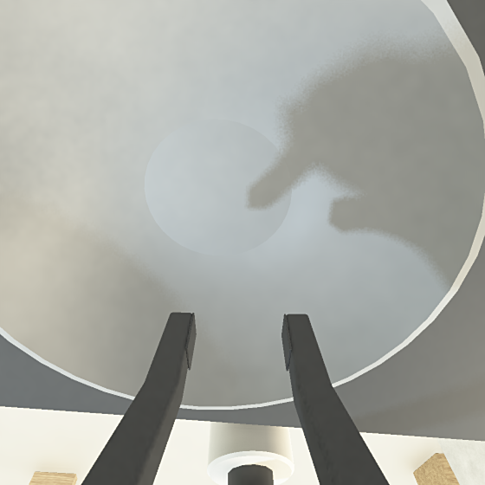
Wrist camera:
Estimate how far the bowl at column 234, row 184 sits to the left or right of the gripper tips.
left 0.1 inches
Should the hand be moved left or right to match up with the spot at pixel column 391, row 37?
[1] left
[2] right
[2] right
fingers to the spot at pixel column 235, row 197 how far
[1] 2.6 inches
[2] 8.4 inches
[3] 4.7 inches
[1] 2.6 inches
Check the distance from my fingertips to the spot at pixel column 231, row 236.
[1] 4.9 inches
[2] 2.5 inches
[2] 2.5 inches
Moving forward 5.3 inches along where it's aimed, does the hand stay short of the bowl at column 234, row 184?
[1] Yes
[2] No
[2] No
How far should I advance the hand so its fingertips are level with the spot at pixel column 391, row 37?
0.6 inches
